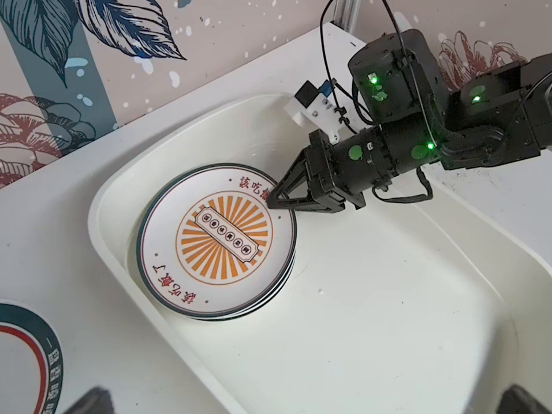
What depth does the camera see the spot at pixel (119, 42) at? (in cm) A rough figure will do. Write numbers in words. fifty-five centimetres
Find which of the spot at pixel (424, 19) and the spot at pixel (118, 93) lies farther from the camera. the spot at pixel (424, 19)
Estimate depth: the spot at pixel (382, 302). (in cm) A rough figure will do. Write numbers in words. forty-seven centimetres
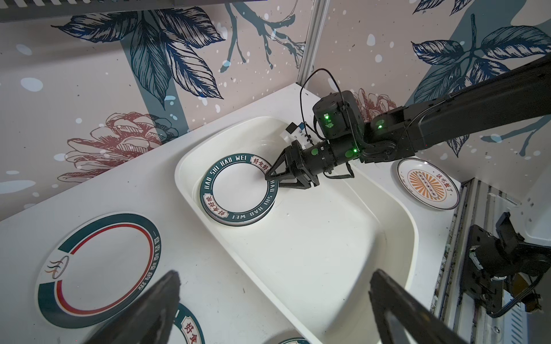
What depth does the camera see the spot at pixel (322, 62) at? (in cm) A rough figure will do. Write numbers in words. eighty-one centimetres
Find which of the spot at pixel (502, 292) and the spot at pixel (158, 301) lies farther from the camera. the spot at pixel (502, 292)
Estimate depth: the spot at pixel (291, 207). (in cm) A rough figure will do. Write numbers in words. forty-eight centimetres
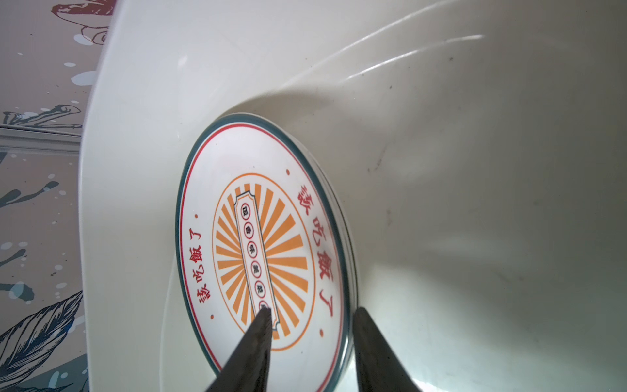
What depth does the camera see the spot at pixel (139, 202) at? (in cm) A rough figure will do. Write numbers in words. twenty centimetres
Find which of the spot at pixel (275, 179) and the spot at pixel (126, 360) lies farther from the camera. the spot at pixel (126, 360)
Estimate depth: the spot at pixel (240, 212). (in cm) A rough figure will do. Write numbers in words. sixteen centimetres
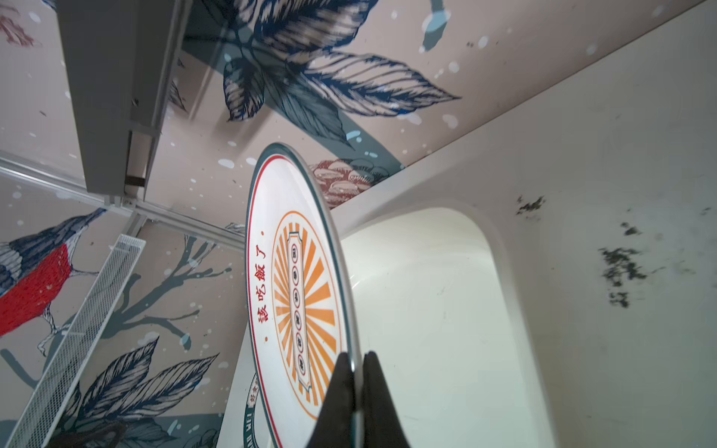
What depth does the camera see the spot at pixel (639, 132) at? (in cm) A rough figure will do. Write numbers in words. twenty-three centimetres
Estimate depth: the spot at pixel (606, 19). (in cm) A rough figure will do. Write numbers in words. twenty-six centimetres
